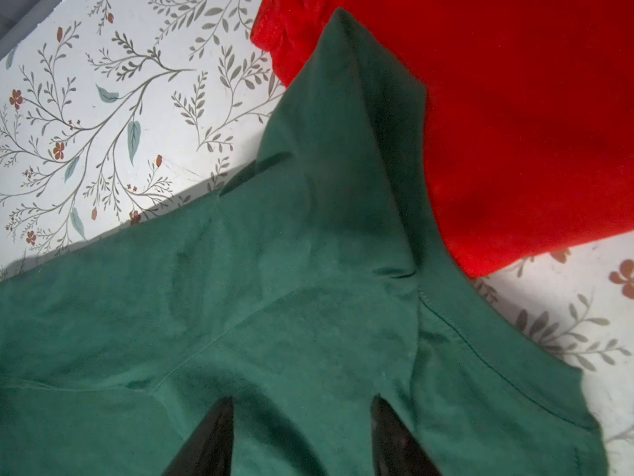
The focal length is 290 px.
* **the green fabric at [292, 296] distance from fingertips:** 3.5 in
